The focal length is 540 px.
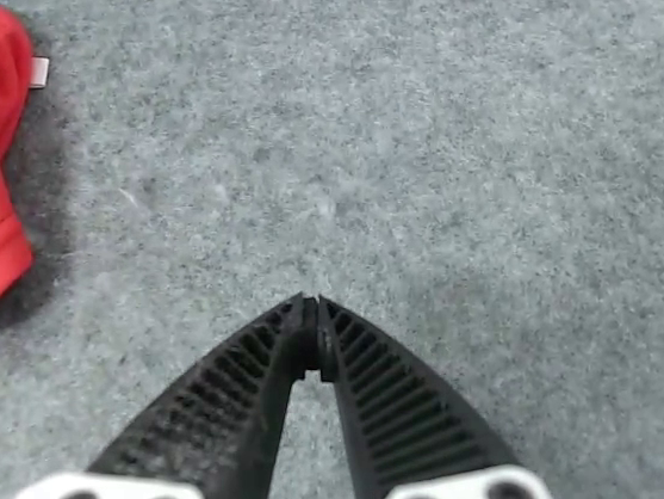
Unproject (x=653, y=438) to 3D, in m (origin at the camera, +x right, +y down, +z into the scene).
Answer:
(0.096, 0.056, 0.161)

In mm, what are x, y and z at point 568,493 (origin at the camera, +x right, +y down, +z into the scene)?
(68, 71, 157)

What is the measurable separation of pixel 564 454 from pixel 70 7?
26.9 cm

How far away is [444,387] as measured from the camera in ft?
0.323

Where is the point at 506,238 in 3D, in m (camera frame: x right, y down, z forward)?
(0.061, -0.004, 0.189)

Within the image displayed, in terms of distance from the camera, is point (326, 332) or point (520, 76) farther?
point (520, 76)

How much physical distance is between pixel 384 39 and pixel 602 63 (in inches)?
3.39

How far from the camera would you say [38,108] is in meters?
0.227

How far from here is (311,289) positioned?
0.186 meters

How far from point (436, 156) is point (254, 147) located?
0.070m

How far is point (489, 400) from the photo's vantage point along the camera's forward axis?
0.169 metres

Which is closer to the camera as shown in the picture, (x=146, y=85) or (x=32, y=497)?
(x=32, y=497)

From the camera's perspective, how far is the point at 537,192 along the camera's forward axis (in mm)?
195

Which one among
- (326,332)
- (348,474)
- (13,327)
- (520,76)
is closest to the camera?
(326,332)

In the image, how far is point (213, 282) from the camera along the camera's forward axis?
0.189 metres

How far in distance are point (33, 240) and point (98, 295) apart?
0.036 meters

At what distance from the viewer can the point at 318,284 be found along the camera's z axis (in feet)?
0.612

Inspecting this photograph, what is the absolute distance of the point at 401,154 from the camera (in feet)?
0.669

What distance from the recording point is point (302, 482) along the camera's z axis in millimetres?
163

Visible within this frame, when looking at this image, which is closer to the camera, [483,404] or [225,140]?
[483,404]

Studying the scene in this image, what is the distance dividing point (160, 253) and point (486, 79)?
14.2 cm

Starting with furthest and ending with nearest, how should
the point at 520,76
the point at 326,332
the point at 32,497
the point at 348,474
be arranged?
the point at 520,76 → the point at 348,474 → the point at 326,332 → the point at 32,497

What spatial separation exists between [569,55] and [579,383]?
0.128 metres
